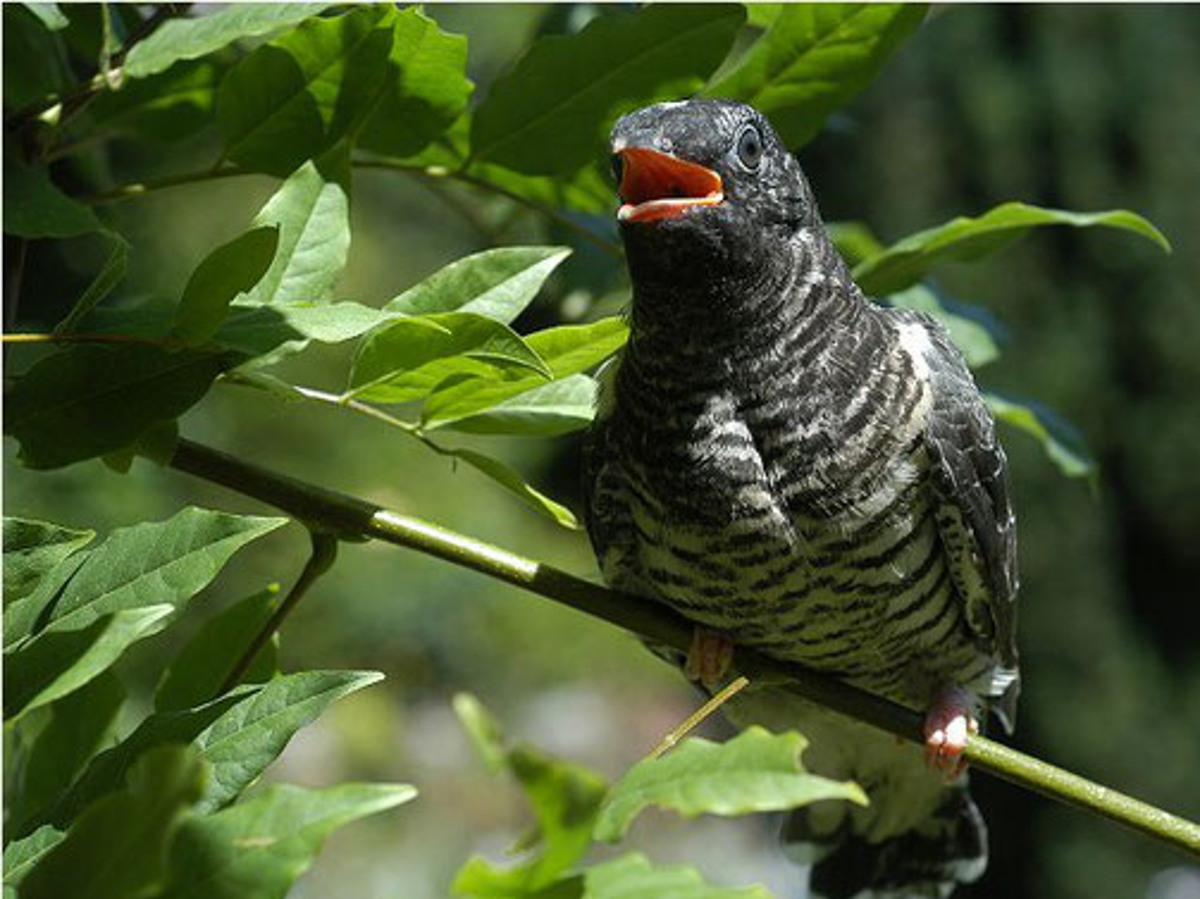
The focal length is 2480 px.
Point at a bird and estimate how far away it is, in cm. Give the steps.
Location: (805, 492)
Endpoints: (669, 106), (948, 893)
Size in pixels = sqrt((948 - 669)^2 + (893 - 106)^2) = 835 px
Actual size ≈ 20.3 cm
Distance from the camera = focal length * actual size / size in pixels = 2480 * 20.3 / 835 = 60.3 cm
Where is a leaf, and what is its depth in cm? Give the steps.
Location: (979, 242)
Endpoints: (852, 270), (1134, 213)
Size in pixels = sqrt((1134 - 852)^2 + (270 - 213)^2) = 288 px
Actual size ≈ 6.3 cm
Distance from the camera = focal length * actual size / size in pixels = 2480 * 6.3 / 288 = 54.2 cm
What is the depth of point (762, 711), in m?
0.730
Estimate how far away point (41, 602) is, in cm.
43.4
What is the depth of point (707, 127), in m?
0.536
